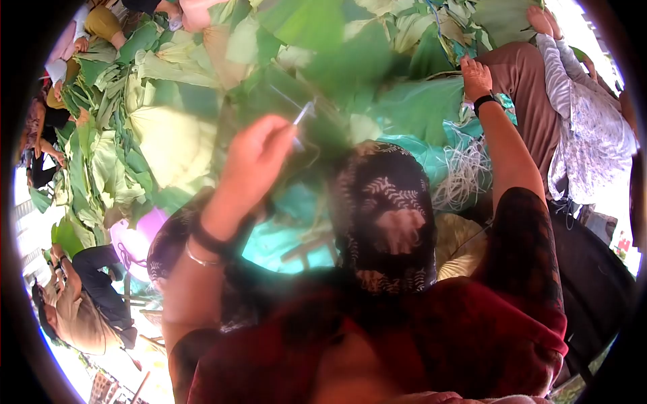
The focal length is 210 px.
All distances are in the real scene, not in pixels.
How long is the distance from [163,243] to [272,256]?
1.786ft

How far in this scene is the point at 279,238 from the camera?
75.7cm

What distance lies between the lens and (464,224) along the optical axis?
1.938 ft

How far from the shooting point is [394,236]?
0.221m

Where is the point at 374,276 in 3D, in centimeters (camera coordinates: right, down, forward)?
(5.9, 10.2, 26.4)

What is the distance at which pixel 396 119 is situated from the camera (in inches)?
25.92

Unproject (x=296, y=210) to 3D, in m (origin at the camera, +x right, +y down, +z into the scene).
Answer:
(-0.120, 0.034, 0.711)

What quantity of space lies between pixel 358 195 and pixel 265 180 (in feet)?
0.330

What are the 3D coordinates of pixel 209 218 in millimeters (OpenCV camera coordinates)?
(-135, 20, 203)

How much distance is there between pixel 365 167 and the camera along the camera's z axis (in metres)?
0.215

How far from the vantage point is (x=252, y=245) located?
2.536 ft

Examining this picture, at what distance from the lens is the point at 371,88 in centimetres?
58.0

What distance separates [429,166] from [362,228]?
578 millimetres

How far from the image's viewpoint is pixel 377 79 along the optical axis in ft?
1.835

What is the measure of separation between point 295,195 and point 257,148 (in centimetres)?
46.6

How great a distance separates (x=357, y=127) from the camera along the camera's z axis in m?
0.646
